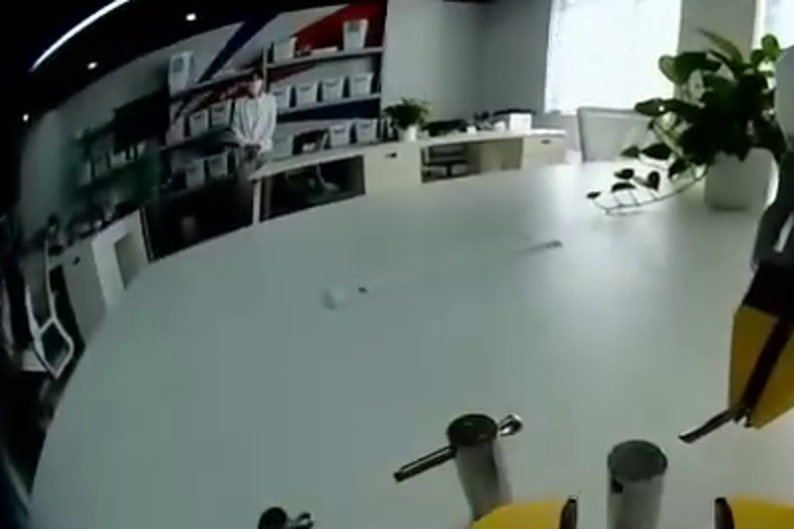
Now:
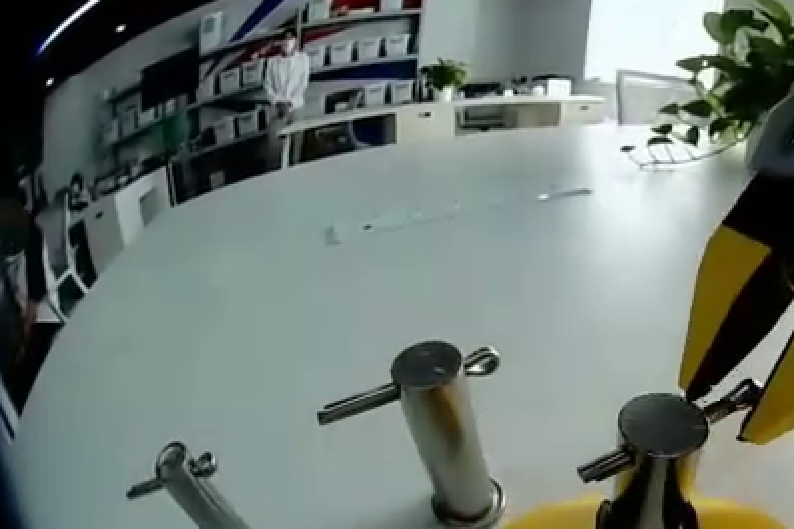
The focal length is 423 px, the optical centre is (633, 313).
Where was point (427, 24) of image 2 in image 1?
[390, 62]
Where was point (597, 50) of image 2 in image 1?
[556, 82]
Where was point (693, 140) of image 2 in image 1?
[654, 184]
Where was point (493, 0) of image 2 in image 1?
[453, 36]
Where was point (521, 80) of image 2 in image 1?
[483, 116]
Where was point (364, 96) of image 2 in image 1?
[329, 137]
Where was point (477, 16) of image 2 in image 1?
[438, 53]
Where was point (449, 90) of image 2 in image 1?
[414, 130]
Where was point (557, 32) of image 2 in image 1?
[517, 66]
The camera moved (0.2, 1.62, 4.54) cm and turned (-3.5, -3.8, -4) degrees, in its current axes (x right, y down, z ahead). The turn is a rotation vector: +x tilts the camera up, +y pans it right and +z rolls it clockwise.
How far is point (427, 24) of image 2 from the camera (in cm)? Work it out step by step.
Same point in image 1: (390, 62)
Lens distortion: too large to triangulate
Depth ≈ 365.4 cm
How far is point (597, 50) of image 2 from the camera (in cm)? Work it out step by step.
Same point in image 1: (556, 82)
Lens distortion: too large to triangulate
Depth ≈ 360.7 cm
